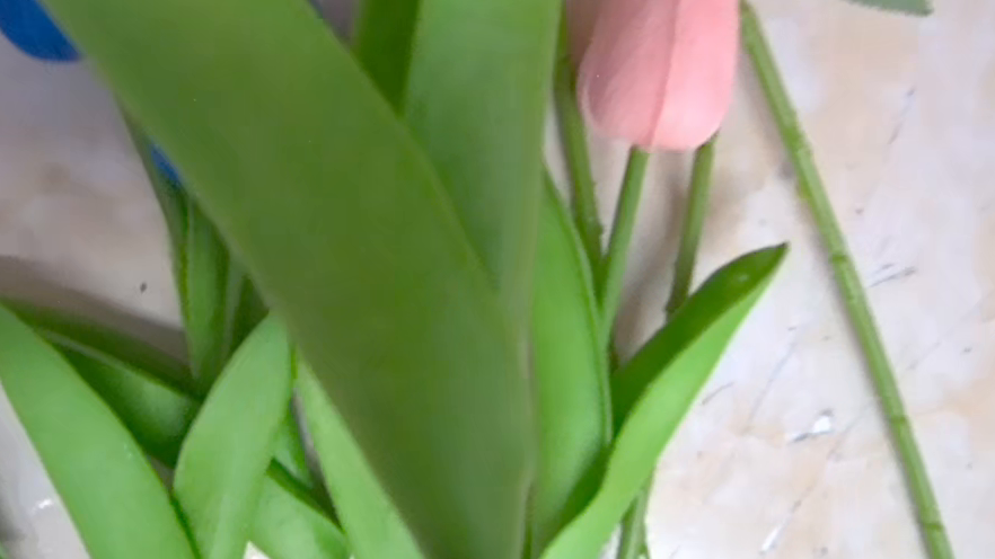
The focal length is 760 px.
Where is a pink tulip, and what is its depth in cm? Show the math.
Pixel: (662, 54)
Opposite edges: (588, 40), (739, 44)
Span in pixels = √((739 - 588)² + (44 - 40)²) = 151 px
True span ≈ 3.2 cm
Distance from the camera = focal length · true span / span in pixels = 760 · 3.2 / 151 = 16.1 cm
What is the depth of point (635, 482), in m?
0.178
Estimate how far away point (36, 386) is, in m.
0.138
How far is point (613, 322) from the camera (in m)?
0.192
